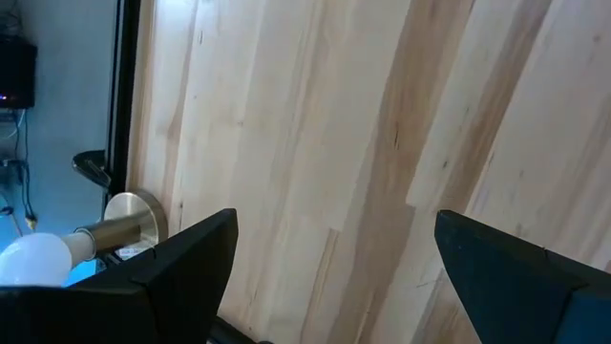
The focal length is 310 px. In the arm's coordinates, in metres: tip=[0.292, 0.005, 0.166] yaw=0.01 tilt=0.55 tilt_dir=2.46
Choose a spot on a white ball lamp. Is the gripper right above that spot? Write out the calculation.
White ball lamp: at (39, 260)
Spot straight below the gripper: (403, 195)
Gap right in the image ~ -0.318 m
Gap up in the image ~ -0.065 m
Image right, in the arm's axes = (cos(yaw), sin(yaw)) = (cos(0.01), sin(0.01)) = (1.000, 0.010)
Image up, in the arm's axes = (-sin(yaw), cos(yaw)) = (-0.010, 1.000)
Move = gap right * image right + gap up * image up = -0.318 * (1.000, 0.010) + (-0.065) * (-0.010, 1.000) = (-0.317, -0.068) m
New position = tip + move = (0.292, 0.005) + (-0.317, -0.068) = (-0.025, -0.063) m
Length of the move = sqrt((-0.317)**2 + (-0.068)**2) = 0.324 m
Lined up (within 0.02 m)? 0.324 >= 0.02, so no
